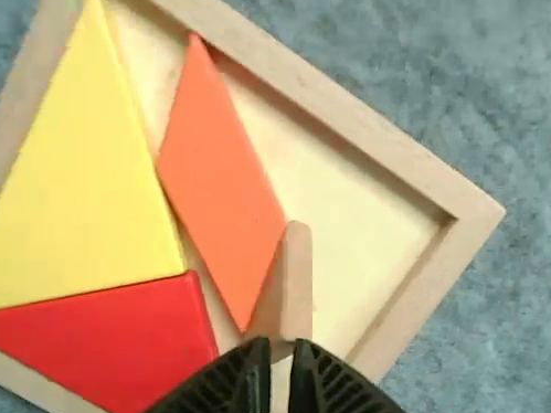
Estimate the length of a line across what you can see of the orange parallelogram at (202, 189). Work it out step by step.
Actual size ≈ 2.6 cm
Edges: (170, 204), (261, 163)
Apparent size = √((261 - 170)² + (204 - 163)²) = 100 px
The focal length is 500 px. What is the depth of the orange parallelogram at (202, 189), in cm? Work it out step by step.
Depth = focal length × actual size / apparent size = 500 × 2.6 / 100 = 13.0 cm
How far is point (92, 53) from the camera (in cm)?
11.9
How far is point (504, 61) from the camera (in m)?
0.13
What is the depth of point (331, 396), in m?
0.10
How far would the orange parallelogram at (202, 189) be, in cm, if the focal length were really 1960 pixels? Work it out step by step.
Depth = focal length × actual size / apparent size = 1960 × 2.6 / 100 = 51.0 cm
